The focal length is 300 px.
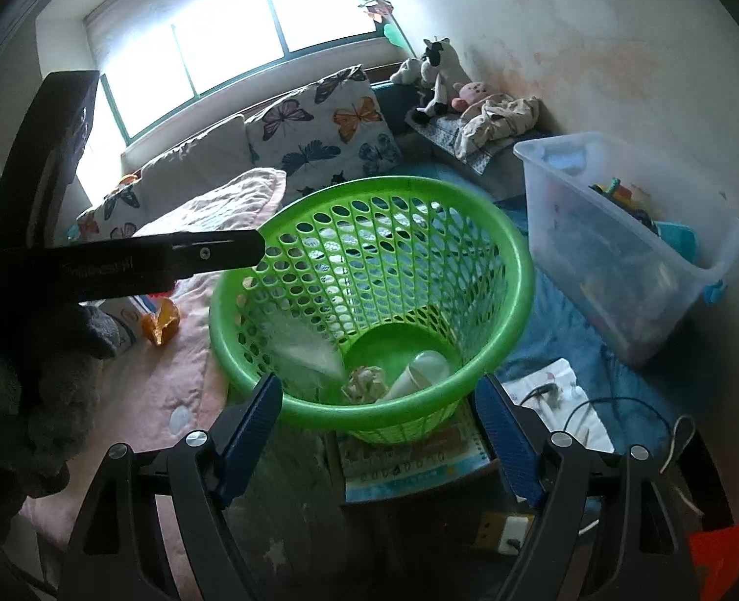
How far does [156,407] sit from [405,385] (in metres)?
0.26

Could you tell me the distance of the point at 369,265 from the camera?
1.284ft

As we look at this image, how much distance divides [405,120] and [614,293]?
3.706 ft

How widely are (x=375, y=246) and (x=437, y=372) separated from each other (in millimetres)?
186

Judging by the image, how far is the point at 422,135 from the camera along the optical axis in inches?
42.48

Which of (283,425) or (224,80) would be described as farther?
(224,80)

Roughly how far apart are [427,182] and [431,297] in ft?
0.53

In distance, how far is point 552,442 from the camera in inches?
2.61

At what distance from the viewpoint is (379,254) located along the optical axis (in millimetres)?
377

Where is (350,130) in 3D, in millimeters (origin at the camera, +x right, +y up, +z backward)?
(-79, 668, -1057)

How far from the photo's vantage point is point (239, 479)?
70 millimetres

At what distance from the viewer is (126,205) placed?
3.342ft

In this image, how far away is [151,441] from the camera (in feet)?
0.54

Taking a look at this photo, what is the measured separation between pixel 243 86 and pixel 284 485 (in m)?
2.08

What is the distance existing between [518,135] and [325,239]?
0.70m

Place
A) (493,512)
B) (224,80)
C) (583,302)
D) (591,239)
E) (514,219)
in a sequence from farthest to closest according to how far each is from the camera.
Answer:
(224,80), (514,219), (583,302), (591,239), (493,512)

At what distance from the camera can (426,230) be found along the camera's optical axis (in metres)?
0.33

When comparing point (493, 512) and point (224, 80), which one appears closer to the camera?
point (493, 512)

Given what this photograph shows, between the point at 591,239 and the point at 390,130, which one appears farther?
the point at 390,130

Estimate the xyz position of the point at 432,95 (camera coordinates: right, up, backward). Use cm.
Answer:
(25.2, 84.2, -101.8)

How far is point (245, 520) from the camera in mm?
138

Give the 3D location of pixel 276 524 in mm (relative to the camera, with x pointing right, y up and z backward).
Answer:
(-67, -159, -164)

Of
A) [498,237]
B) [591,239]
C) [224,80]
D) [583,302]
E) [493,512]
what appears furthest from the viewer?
[224,80]
